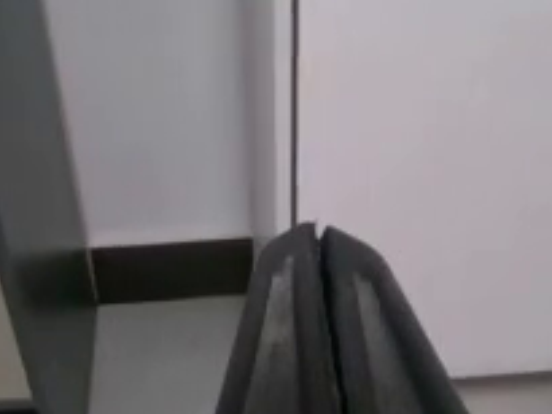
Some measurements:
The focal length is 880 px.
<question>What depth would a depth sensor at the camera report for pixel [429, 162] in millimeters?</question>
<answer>424</answer>
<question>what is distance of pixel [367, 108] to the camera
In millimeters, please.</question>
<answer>404</answer>
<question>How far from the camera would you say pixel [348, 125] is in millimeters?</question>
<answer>408</answer>
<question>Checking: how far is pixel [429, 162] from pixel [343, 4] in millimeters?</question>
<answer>92</answer>
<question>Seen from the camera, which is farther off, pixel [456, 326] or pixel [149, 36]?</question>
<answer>pixel [149, 36]</answer>
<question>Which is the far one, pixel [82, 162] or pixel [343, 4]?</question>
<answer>pixel [82, 162]</answer>
